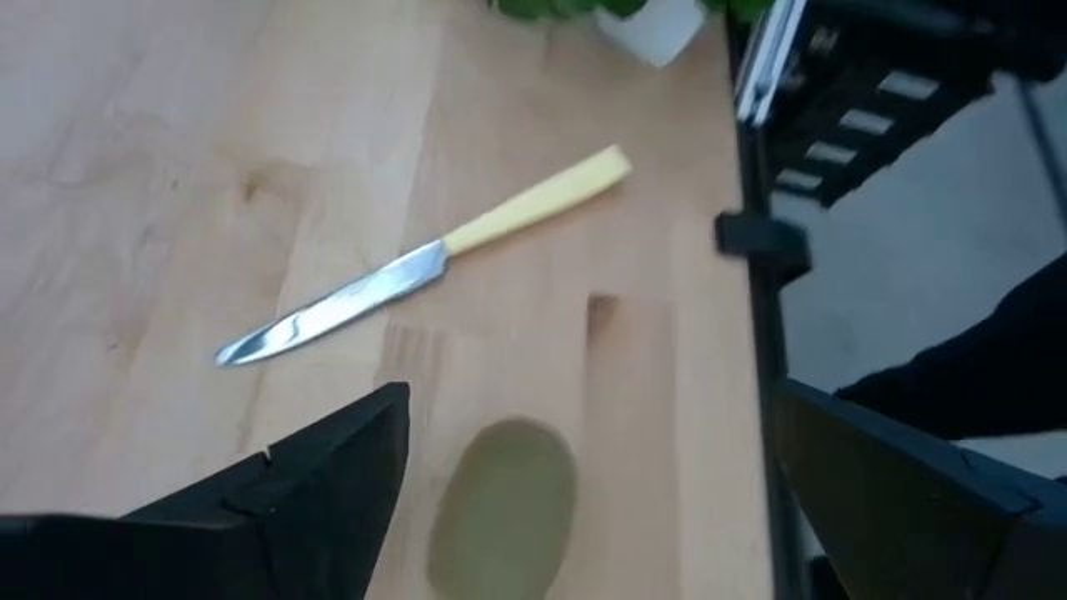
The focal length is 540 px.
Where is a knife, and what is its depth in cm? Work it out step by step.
Pixel: (576, 184)
Edge pixels: (227, 366), (625, 160)
Span in the image = sqrt((625 - 227)**2 + (366 - 160)**2) = 448 px
Real span ~ 21.4 cm
Depth = focal length * real span / span in the image = 540 * 21.4 / 448 = 25.8 cm
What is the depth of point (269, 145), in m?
0.263
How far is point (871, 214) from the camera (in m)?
1.531
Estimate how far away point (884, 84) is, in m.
0.435
